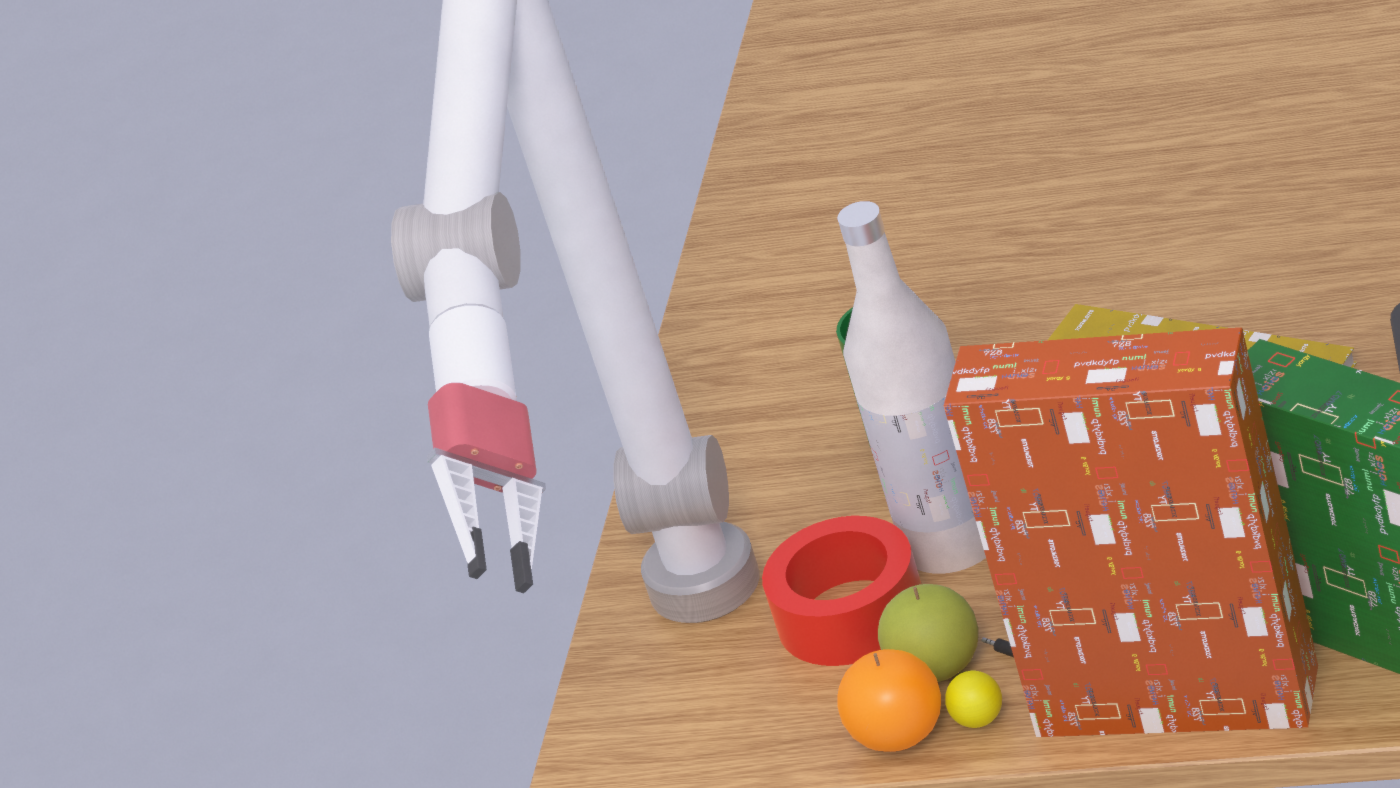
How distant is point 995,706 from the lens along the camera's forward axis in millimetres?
2958

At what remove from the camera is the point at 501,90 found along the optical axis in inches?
111.30

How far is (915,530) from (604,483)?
5.857 feet

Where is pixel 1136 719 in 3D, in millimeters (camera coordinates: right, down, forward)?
(300, 223, 2921)

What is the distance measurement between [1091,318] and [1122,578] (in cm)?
49.0

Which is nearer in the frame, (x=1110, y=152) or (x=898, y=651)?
(x=898, y=651)

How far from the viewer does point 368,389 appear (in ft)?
16.859

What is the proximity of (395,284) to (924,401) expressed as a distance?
92.29 inches

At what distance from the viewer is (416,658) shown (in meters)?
4.701

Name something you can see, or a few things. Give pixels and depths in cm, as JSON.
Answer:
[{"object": "bottle", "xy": [906, 400], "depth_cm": 302.5}]

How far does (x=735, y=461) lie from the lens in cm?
329.3

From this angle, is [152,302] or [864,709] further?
[152,302]

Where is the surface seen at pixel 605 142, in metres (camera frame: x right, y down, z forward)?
(-0.121, -0.322, 5.442)

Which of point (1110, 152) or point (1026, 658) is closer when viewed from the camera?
point (1026, 658)

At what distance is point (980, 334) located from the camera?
3343mm

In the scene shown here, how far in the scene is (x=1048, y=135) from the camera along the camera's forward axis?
353.9 centimetres

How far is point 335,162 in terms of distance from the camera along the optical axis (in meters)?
5.572

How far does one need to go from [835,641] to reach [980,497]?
0.270 metres
